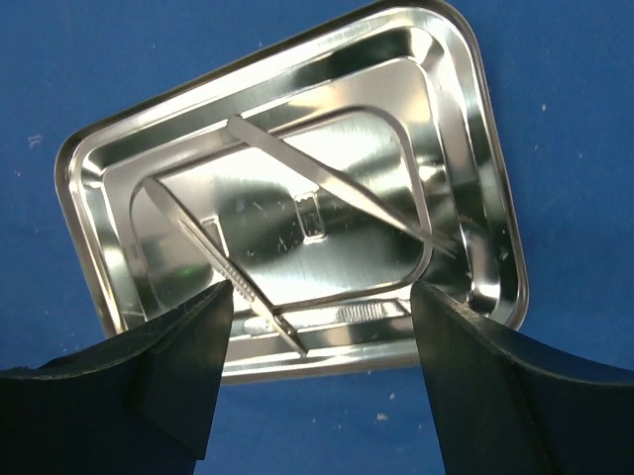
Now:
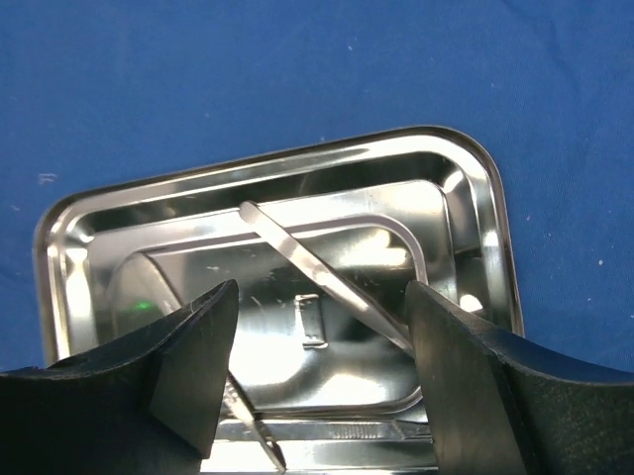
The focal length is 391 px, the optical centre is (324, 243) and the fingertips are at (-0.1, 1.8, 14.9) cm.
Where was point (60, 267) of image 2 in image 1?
[83, 202]
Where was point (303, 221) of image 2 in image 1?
[287, 122]
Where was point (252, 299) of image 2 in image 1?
[254, 205]
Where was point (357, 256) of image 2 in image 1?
[344, 149]
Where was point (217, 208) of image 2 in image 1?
[206, 125]
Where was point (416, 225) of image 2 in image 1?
[397, 106]
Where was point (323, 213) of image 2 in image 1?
[304, 111]
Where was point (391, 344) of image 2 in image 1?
[390, 227]
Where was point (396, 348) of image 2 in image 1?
[395, 230]
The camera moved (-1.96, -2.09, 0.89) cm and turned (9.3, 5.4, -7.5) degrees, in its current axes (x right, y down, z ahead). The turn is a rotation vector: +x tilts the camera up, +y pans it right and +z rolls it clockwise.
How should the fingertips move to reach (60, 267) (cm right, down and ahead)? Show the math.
Match in image 1: (83, 202)
Lens distortion: small
Without the rotation = (83, 202) rotated by (-9.3, -5.4, 7.5) degrees = (36, 230)
Shift in y = 230 - 267 = -37 px
Pixels from centre = 230 - 243 = -13 px
Depth = (focal length * move down - pixels from centre * move ahead) / shift = (391 * (-2.09) - (-13) * 0.89) / (-37) = (-817.19 - (-11.57)) / (-37) = -805.62 / (-37) = 21.8 cm
Right of the camera: about -14.9 cm
Down from the camera: about 1.4 cm
From the fingertips = (right, down, depth) - fingertips = (-14.9, 1.4, 21.8) - (-0.1, 1.8, 14.9) = (-14.8, -0.4, 6.9) cm
Is that point where the fingertips would close? no
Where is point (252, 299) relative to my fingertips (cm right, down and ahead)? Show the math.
Match in image 1: (254, 205)
Lens distortion: small
Without the rotation = (254, 205) rotated by (-9.3, -5.4, 7.5) degrees = (217, 257)
Shift in y = 257 - 299 = -42 px
Pixels from centre = 257 - 243 = 14 px
Depth = (focal length * move down - pixels from centre * move ahead) / shift = (391 * (-2.09) - 14 * 0.89) / (-42) = (-817.19 - 12.46) / (-42) = -829.65 / (-42) = 19.8 cm
Right of the camera = (x - centre x) * depth / focal length = (252 - 324) * 19.8 / 391 = -3.6 cm
Down from the camera = (y - centre y) * depth / focal length = (299 - 243) * 19.8 / 391 = 2.8 cm
From the fingertips = (right, down, depth) - fingertips = (-3.6, 2.8, 19.8) - (-0.1, 1.8, 14.9) = (-3.5, 1.0, 4.9) cm
Is that point where the fingertips would close? no
